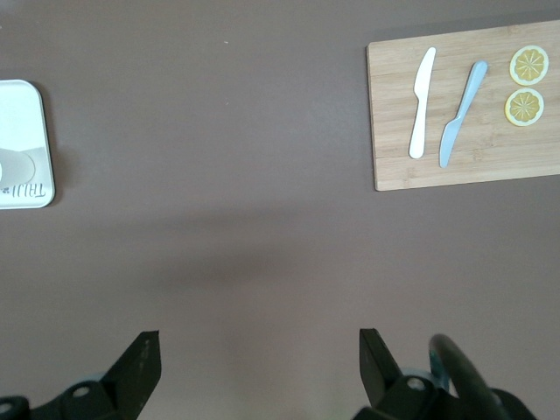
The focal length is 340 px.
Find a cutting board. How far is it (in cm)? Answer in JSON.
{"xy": [493, 149], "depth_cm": 54.9}
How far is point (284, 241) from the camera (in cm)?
60.3
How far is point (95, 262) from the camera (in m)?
0.62
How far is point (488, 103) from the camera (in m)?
0.54
